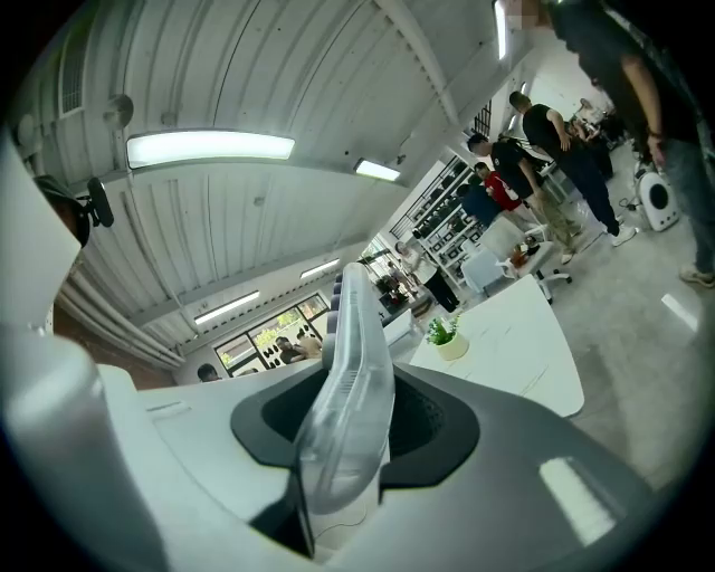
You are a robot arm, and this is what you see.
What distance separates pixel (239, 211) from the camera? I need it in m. 1.67
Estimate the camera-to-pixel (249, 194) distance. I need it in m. 1.60
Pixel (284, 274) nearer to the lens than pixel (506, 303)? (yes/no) no
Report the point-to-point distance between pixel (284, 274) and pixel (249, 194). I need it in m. 2.39
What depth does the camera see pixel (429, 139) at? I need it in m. 2.74
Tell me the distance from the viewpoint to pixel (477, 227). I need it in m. 3.02
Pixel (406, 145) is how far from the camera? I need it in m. 2.56
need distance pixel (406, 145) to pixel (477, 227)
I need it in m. 2.18
